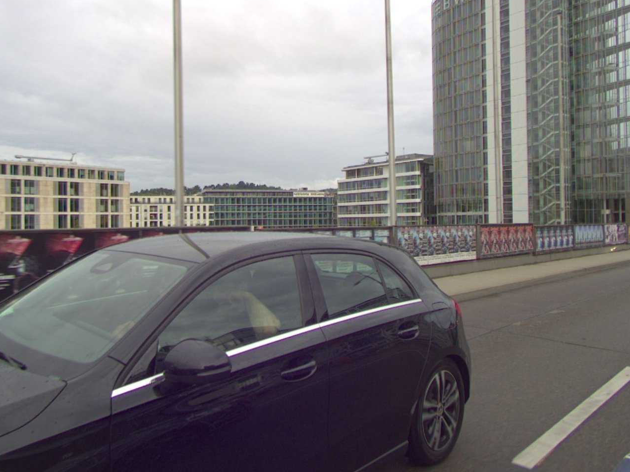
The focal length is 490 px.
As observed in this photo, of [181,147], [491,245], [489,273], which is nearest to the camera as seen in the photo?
[181,147]

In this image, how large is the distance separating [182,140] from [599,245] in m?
19.7

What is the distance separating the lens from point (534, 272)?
43.1ft

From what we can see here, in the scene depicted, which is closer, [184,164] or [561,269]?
[184,164]

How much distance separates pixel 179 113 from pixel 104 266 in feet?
15.1

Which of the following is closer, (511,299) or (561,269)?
(511,299)

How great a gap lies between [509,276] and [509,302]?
295 cm

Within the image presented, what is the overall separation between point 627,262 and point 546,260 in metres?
3.25

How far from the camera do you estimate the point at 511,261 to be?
1520cm

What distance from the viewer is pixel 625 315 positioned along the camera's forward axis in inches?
330

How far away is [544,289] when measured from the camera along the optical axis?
36.7 feet

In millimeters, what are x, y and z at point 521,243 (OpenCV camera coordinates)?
(5999, 189, 15660)

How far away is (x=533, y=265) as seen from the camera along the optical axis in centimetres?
1512

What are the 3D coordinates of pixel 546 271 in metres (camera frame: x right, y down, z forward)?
(5.82, 0.82, 13.64)

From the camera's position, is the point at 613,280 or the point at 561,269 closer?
the point at 613,280

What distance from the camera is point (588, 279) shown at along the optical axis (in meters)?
13.3

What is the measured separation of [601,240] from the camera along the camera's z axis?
2171 cm

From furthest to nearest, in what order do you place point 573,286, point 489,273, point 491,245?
point 491,245 > point 489,273 > point 573,286

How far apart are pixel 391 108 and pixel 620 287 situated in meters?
6.15

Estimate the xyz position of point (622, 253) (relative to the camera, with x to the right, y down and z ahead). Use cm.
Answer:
(1147, 59, 2059)

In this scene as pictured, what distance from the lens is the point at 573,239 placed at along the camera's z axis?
19.2 metres

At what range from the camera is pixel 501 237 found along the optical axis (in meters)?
14.6

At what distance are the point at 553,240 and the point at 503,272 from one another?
552 cm
